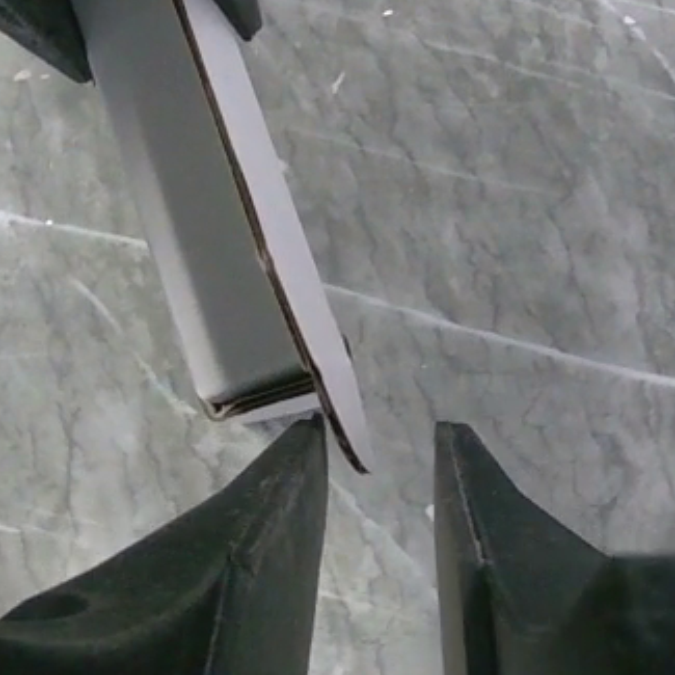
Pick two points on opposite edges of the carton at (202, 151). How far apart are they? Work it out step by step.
Physical span ~ 2.4 cm
Opposite edges: (131, 175), (267, 130)
Span in the image = sqrt((267 - 131)**2 + (175 - 130)**2) = 143 px
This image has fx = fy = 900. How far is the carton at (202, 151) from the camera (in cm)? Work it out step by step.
Depth = focal length * physical span / span in the image = 900 * 2.4 / 143 = 15.1 cm
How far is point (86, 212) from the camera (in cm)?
23.0
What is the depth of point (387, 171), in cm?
24.2
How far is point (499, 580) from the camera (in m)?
0.081
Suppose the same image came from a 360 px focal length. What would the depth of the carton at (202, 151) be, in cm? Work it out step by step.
Depth = focal length * physical span / span in the image = 360 * 2.4 / 143 = 6.0 cm
